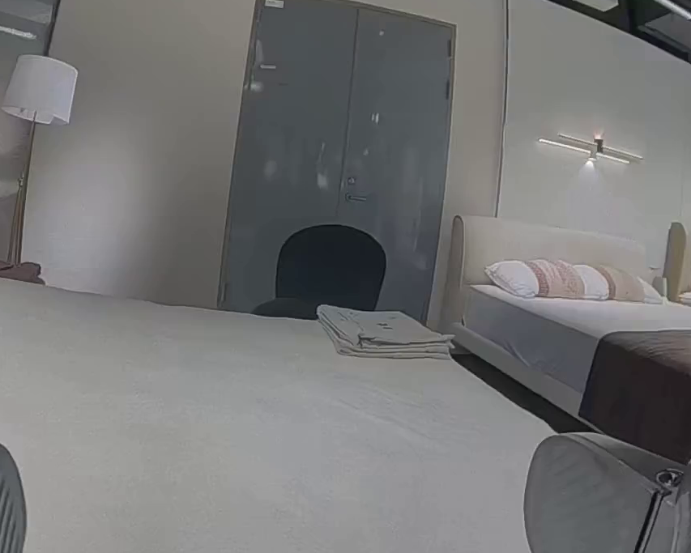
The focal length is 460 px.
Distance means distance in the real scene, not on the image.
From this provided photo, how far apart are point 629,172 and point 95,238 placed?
13.823ft

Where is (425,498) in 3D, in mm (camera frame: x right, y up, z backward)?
(104, -275, -533)

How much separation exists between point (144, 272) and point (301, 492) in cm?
256.6

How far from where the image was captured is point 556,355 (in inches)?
79.21

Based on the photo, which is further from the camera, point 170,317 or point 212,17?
point 212,17

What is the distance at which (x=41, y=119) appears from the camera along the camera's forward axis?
189.9 centimetres

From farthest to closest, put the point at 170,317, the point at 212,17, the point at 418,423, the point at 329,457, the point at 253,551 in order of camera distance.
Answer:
the point at 212,17
the point at 170,317
the point at 418,423
the point at 329,457
the point at 253,551

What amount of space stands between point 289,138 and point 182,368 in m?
2.285

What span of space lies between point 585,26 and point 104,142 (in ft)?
12.786

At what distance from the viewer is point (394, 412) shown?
79.4cm

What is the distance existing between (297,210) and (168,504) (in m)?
2.597

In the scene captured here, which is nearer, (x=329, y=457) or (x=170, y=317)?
(x=329, y=457)

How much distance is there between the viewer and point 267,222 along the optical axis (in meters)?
2.902

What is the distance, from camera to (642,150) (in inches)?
137.54

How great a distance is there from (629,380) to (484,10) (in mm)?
2807

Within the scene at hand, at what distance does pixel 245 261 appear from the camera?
2905mm

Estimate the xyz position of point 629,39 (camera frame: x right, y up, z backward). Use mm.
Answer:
(2668, 2020, -3339)

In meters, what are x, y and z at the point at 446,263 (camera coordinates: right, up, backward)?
(0.714, 0.082, -3.213)

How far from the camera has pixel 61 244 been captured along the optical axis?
2.590 m

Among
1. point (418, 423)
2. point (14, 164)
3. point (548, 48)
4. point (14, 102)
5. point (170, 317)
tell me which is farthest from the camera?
point (548, 48)

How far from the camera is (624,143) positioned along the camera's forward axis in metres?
3.437

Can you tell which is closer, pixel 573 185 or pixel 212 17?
pixel 212 17

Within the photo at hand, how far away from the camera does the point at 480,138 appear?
124.00 inches
